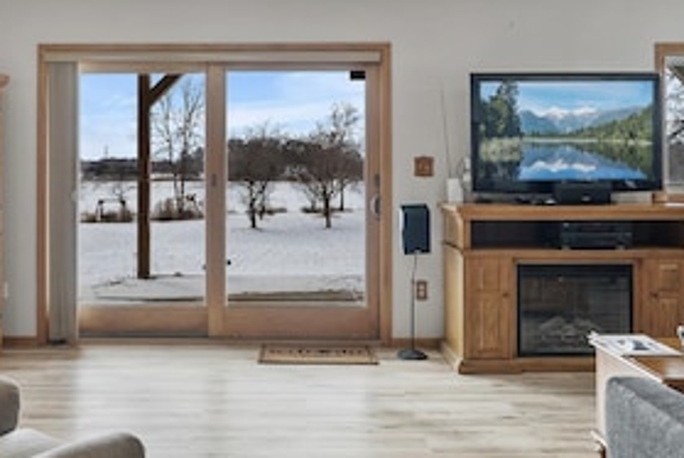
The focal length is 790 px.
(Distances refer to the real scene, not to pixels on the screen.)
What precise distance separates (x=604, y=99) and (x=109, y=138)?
3294 mm

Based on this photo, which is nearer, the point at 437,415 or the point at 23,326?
the point at 437,415

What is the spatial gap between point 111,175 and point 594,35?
3412 millimetres

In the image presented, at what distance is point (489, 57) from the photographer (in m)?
5.31

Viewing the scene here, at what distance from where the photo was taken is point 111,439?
1737mm

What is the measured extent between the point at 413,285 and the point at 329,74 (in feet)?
5.06

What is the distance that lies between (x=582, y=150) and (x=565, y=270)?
80 cm

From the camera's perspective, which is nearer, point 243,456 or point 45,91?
point 243,456

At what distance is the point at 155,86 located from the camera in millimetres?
5317

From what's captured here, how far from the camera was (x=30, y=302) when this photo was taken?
5.23m

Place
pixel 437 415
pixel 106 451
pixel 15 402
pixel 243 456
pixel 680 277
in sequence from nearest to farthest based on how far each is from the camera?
pixel 106 451 → pixel 15 402 → pixel 243 456 → pixel 437 415 → pixel 680 277

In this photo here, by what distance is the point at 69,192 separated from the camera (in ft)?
17.3

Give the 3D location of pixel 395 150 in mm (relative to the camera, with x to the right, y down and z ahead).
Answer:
(353, -538, 5314)

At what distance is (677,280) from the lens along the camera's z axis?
4876 millimetres

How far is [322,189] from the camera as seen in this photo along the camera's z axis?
5447 millimetres

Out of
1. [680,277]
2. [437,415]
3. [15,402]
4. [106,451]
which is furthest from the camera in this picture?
[680,277]

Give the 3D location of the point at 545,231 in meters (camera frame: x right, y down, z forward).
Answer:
(1.30, 0.00, 5.19)

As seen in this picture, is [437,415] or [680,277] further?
[680,277]

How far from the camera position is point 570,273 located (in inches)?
193

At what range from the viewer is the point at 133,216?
536 centimetres

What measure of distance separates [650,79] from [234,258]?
9.68ft

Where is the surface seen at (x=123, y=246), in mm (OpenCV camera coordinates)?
(-1522, 112, 5391)

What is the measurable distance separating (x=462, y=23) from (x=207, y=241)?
2.28m
